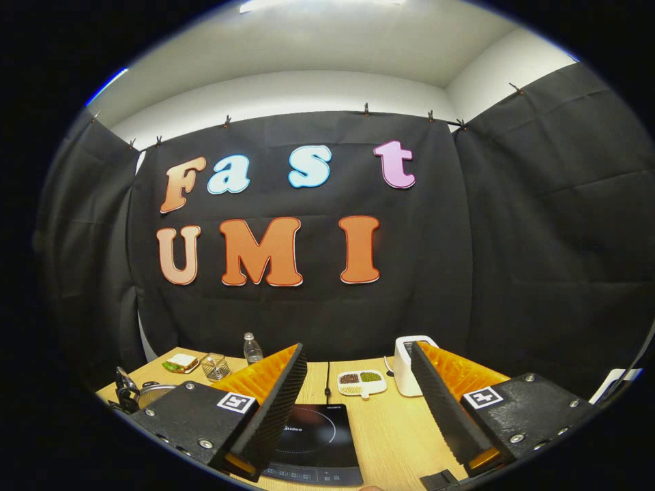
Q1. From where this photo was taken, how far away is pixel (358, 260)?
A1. 872 millimetres.

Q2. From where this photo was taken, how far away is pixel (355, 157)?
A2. 936 millimetres.

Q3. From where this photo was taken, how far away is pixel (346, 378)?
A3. 611 millimetres.

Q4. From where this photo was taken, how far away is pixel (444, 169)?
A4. 922 millimetres.

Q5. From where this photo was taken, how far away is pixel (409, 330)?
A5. 834 millimetres.

